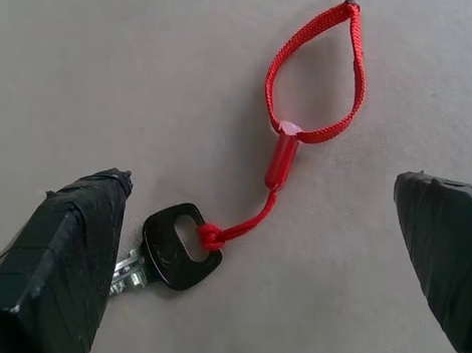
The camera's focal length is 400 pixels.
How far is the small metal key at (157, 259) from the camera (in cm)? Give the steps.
Real span ~ 2.1 cm
Edges: (142, 229), (173, 289)
Span in pixels = sqrt((173 - 142)**2 + (289 - 229)**2) = 68 px
Distance from the camera = focal length * real span / span in pixels = 400 * 2.1 / 68 = 12.4 cm
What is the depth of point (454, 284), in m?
0.074
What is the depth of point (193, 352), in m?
0.115
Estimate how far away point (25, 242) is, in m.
0.065
